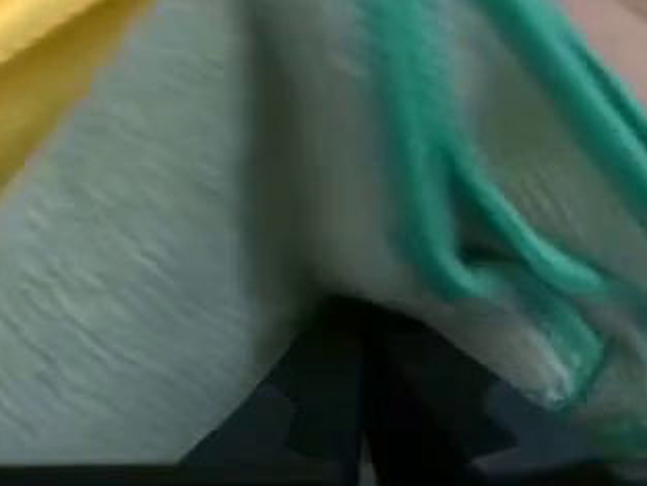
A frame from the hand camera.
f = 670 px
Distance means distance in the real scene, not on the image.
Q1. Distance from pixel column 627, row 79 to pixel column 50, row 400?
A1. 13.9 cm.

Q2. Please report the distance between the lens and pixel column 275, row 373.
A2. 7.7 cm.

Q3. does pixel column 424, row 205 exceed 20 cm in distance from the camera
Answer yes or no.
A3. No.

